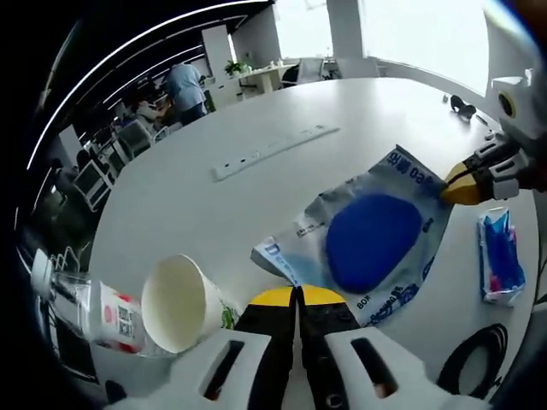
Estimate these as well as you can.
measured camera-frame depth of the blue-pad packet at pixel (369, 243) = 152 mm
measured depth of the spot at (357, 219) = 165 mm
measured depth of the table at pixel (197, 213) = 261 mm
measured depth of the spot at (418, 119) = 409 mm
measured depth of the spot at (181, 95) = 1627 mm
